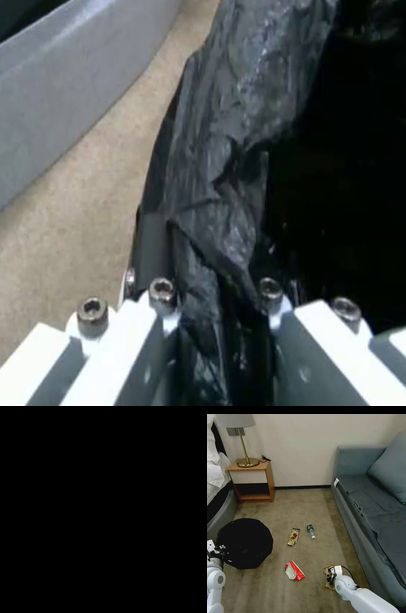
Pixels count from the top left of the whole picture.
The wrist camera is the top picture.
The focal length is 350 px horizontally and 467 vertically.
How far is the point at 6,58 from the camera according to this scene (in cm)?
46.5

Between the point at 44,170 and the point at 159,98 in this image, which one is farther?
the point at 159,98

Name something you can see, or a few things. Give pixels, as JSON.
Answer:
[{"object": "trash bin", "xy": [247, 127]}]

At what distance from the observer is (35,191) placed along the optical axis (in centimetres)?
58.2

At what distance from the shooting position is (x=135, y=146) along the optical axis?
67.9 centimetres

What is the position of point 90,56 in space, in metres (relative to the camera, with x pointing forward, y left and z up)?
(0.598, 0.195, 0.191)

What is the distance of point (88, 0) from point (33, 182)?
0.251m

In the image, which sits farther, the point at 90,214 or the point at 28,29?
the point at 90,214

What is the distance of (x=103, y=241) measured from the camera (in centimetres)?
56.0

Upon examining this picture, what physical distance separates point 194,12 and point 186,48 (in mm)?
132

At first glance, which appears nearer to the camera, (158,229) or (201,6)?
(158,229)

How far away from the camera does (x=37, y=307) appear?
0.483 m

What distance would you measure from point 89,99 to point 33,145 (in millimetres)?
133

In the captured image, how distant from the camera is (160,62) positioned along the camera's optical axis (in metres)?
0.825

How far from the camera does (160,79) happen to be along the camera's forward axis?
0.795m

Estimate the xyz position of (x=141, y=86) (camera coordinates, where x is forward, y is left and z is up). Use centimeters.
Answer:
(77.2, 13.6, 19.3)

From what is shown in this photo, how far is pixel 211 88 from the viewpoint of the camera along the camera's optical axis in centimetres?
12.3

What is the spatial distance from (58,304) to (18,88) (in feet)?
0.799
